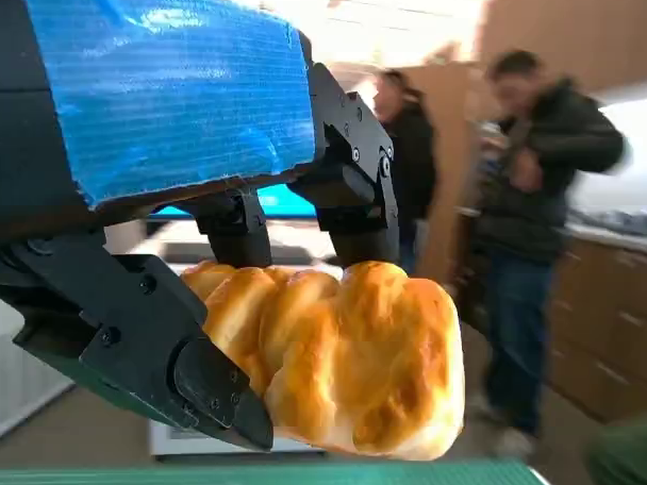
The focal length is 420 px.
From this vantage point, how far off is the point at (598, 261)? ~199.8 centimetres.
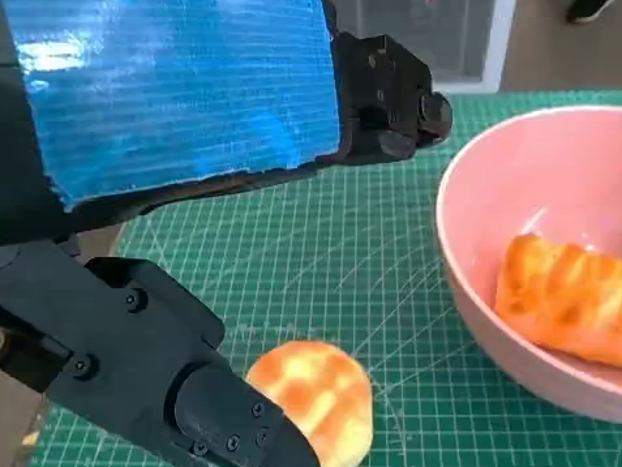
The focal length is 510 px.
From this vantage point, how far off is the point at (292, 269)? ~36.5 centimetres.
